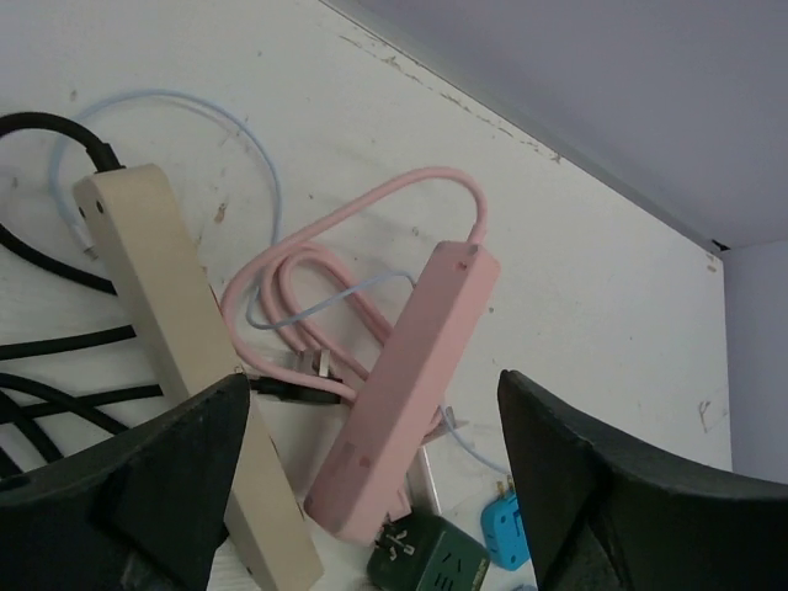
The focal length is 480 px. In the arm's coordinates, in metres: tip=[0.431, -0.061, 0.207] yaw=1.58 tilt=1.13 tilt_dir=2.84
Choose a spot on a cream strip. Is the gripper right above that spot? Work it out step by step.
Cream strip: at (185, 357)
Spot straight below the gripper: (219, 386)
Offset right in the image ≈ -0.036 m
Offset up in the image ≈ 0.011 m
Image right, in the arm's axes = (cos(yaw), sin(yaw)) = (cos(1.58), sin(1.58)) = (-0.009, 1.000)
Image up, in the arm's axes = (-sin(yaw), cos(yaw)) = (-1.000, -0.009)
Move = offset right × image right + offset up × image up = -0.036 × (-0.009, 1.000) + 0.011 × (-1.000, -0.009) = (-0.011, -0.036) m
Goal = tip + move = (0.431, -0.061) + (-0.011, -0.036) = (0.420, -0.097) m
Distance to move = √((-0.011)² + (-0.036)²) = 0.038 m
Lined up (within 0.02 m)? 0.038 ≥ 0.02, so no
